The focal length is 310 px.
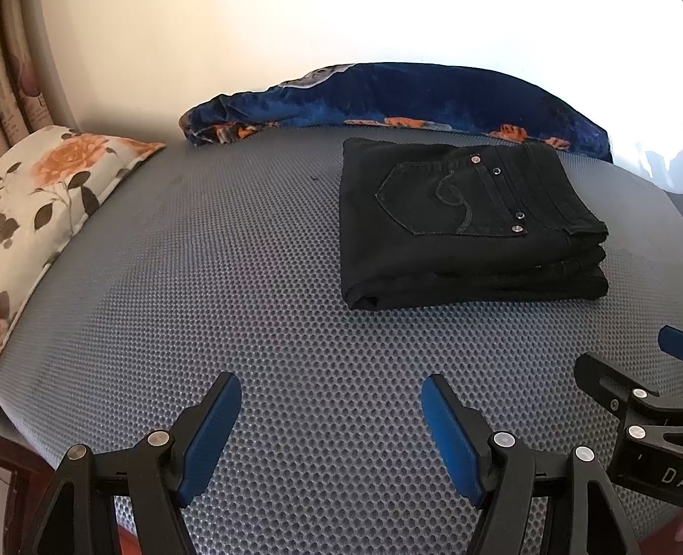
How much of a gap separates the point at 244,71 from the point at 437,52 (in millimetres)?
366

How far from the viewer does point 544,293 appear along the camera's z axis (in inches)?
8.59

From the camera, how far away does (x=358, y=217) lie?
275 mm

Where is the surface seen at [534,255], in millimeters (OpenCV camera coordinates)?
(157, -20, 214)

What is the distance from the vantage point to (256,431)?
6.59 inches

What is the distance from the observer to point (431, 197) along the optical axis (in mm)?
282

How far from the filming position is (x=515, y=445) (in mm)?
65

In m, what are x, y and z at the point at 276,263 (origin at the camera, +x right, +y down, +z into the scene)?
(-0.057, -0.012, 0.267)

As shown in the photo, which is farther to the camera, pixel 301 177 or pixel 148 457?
pixel 301 177

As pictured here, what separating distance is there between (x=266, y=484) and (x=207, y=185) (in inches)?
14.84

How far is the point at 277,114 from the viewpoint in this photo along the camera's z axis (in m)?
0.464

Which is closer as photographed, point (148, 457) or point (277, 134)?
point (148, 457)

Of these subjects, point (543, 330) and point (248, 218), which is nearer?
point (543, 330)

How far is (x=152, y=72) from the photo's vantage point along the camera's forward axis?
48.2 centimetres

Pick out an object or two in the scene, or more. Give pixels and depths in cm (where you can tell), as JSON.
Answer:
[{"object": "black pants", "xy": [467, 223], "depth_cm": 25.4}, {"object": "dark blue floral blanket", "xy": [403, 99], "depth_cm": 41.6}, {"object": "floral pillow", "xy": [11, 238]}, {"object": "grey mesh mattress", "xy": [254, 308]}]

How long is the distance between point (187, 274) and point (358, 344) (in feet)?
0.584

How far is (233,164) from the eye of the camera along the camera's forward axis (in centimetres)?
42.0

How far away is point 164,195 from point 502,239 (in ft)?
1.415
